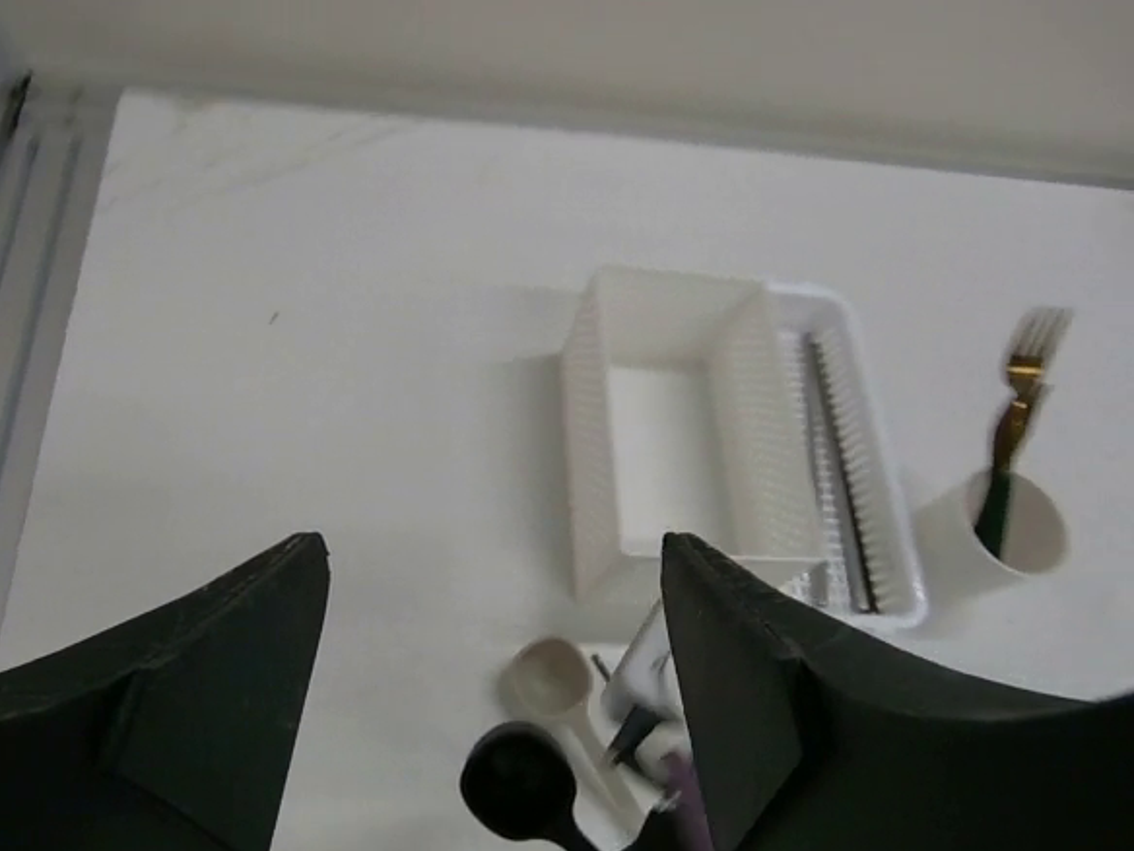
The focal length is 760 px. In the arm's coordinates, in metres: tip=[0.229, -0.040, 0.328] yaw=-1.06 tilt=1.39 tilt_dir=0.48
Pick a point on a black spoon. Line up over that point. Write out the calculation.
Black spoon: at (519, 785)
Where the gripper would land: (413, 767)
Offset right in the image ≈ 0.040 m
Offset up in the image ≈ -0.022 m
Image right, in the arm's axes = (cos(yaw), sin(yaw)) = (cos(-1.06), sin(-1.06)) = (0.489, -0.872)
Image up, in the arm's axes = (-sin(yaw), cos(yaw)) = (0.872, 0.489)
Move = offset right * image right + offset up * image up = 0.040 * (0.489, -0.872) + (-0.022) * (0.872, 0.489) = (0.000, -0.046) m
Goal = tip + move = (0.229, -0.040) + (0.000, -0.046) = (0.229, -0.086) m
Distance to move = sqrt(0.000^2 + (-0.046)^2) = 0.046 m
Lined up already (within 0.02 m)? 0.046 >= 0.02, so no
